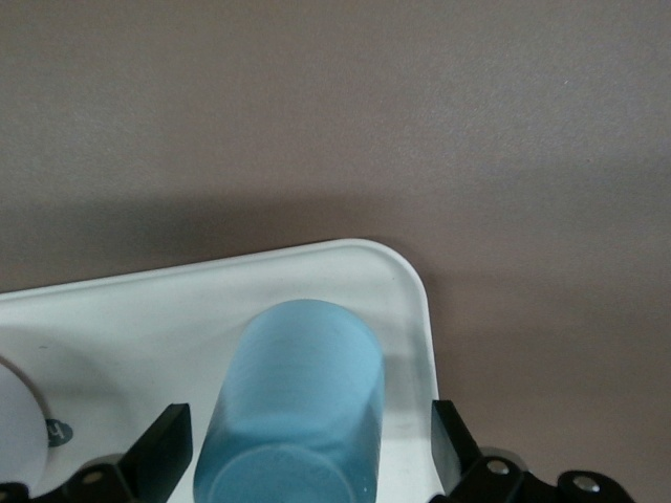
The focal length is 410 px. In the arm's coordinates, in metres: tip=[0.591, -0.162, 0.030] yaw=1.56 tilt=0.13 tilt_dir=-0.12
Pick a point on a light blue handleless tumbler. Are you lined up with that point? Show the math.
Light blue handleless tumbler: at (291, 437)
Spot straight below the gripper: (319, 362)
Gap right in the picture ≈ -0.002 m
Gap up in the picture ≈ 0.022 m, ignoring height (the point only appears below the landing spot because of the viewpoint)
Picture right, in the arm's axes = (cos(yaw), sin(yaw)) = (cos(1.56), sin(1.56)) = (0.011, 1.000)
Picture up, in the arm's axes = (-sin(yaw), cos(yaw)) = (-1.000, 0.011)
Move = gap right × picture right + gap up × picture up = -0.002 × (0.011, 1.000) + 0.022 × (-1.000, 0.011) = (-0.022, -0.002) m
New position = tip + move = (0.591, -0.162) + (-0.022, -0.002) = (0.569, -0.164) m
Length of the move = √((-0.022)² + (-0.002)²) = 0.022 m
Lined up (within 0.02 m)? 0.022 ≥ 0.02, so no
